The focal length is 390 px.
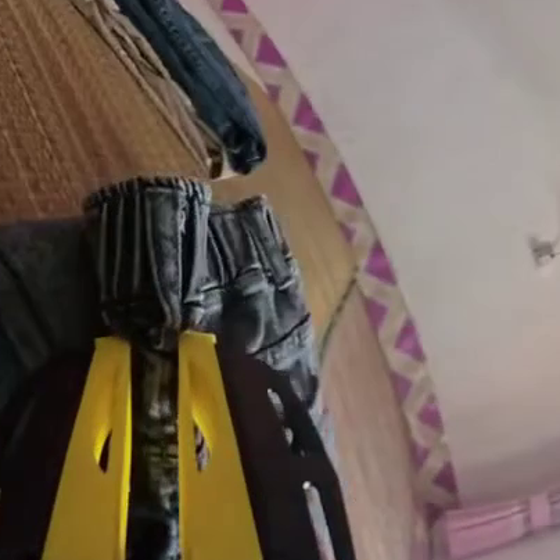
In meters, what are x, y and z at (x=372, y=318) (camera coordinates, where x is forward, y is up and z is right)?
(1.910, -0.171, 0.448)

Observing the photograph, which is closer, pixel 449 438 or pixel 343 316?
pixel 343 316

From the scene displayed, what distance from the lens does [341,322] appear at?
3.359 feet

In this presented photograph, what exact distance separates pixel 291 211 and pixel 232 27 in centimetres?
152.7

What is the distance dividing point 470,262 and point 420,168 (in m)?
0.486

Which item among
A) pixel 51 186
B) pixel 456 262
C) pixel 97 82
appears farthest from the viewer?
pixel 456 262

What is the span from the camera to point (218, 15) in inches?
74.43

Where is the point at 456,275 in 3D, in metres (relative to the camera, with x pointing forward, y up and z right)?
(1.858, 0.042, 0.854)

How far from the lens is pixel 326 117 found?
189.5cm

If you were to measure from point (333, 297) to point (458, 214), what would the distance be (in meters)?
1.132

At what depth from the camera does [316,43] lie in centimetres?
185.0

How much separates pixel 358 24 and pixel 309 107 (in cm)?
51.1

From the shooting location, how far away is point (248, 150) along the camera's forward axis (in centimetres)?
54.7

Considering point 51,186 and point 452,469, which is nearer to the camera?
point 51,186

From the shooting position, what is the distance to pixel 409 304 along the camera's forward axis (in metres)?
1.916

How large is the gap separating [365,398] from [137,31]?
92.4cm

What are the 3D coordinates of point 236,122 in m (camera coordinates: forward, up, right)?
(0.539, 0.222, -0.052)

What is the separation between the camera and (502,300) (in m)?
1.817

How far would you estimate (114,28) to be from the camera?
0.434 meters

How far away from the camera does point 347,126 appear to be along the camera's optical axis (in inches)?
74.12

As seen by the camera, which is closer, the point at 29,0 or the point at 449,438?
the point at 29,0

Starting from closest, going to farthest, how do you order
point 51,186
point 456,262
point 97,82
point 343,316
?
point 51,186 → point 97,82 → point 343,316 → point 456,262

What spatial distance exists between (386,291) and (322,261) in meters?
0.958
